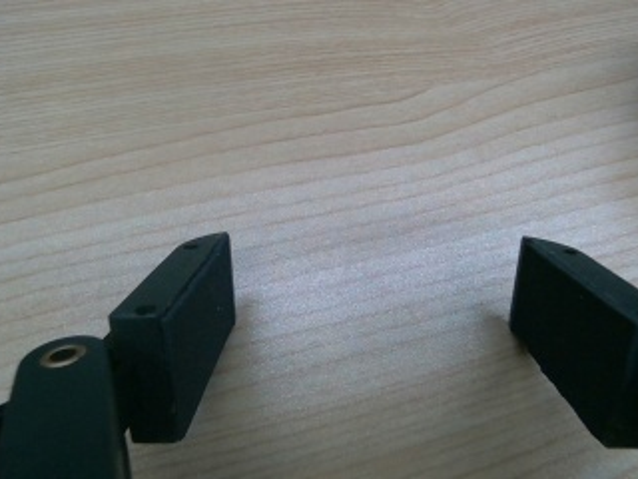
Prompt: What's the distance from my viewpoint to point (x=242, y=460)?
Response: 0.094 m.

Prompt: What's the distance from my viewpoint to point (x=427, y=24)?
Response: 0.163 m.

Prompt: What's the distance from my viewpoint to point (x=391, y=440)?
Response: 0.095 m.

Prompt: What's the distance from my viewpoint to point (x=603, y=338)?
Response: 0.067 m.

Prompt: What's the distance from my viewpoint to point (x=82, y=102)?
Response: 0.145 m.

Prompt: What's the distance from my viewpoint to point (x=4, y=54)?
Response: 0.157 m.

